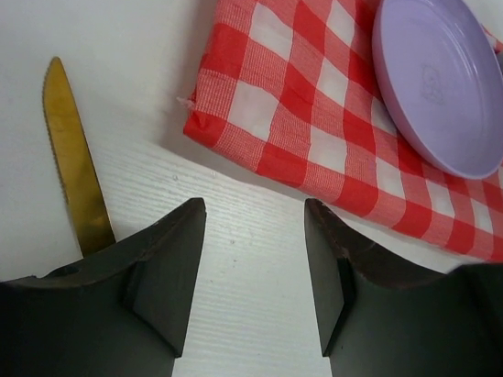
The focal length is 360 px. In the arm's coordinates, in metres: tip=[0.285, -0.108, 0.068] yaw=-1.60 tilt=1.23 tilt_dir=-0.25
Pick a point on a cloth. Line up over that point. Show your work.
Cloth: pixel (288, 105)
Spot straight below the gripper: (201, 222)
Gap right in the picture ~ 0.044 m
Gap up in the picture ~ 0.073 m
Picture right, in the arm's axes = (cos(yaw), sin(yaw)) = (cos(-1.60), sin(-1.60)) = (-0.029, -1.000)
Picture up, in the arm's axes = (-sin(yaw), cos(yaw)) = (1.000, -0.029)
Move = gap right * picture right + gap up * picture up = 0.044 * (-0.029, -1.000) + 0.073 * (1.000, -0.029) = (0.072, -0.046) m
New position = tip + move = (0.285, -0.108) + (0.072, -0.046) = (0.357, -0.154) m
Length of the move = sqrt(0.072**2 + (-0.046)**2) = 0.085 m
Lined up before the move (within 0.02 m)? 0.085 >= 0.02, so no
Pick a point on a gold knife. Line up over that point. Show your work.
Gold knife: pixel (84, 199)
Spot straight below the gripper: (201, 222)
Gap right in the picture ~ -0.061 m
Gap up in the picture ~ 0.006 m
Picture right, in the arm's axes = (cos(yaw), sin(yaw)) = (cos(-1.60), sin(-1.60)) = (-0.029, -1.000)
Picture up, in the arm's axes = (-sin(yaw), cos(yaw)) = (1.000, -0.029)
Move = gap right * picture right + gap up * picture up = -0.061 * (-0.029, -1.000) + 0.006 * (1.000, -0.029) = (0.008, 0.061) m
New position = tip + move = (0.285, -0.108) + (0.008, 0.061) = (0.293, -0.047) m
Length of the move = sqrt(0.008**2 + 0.061**2) = 0.062 m
Lined up before the move (within 0.02 m)? 0.062 >= 0.02, so no
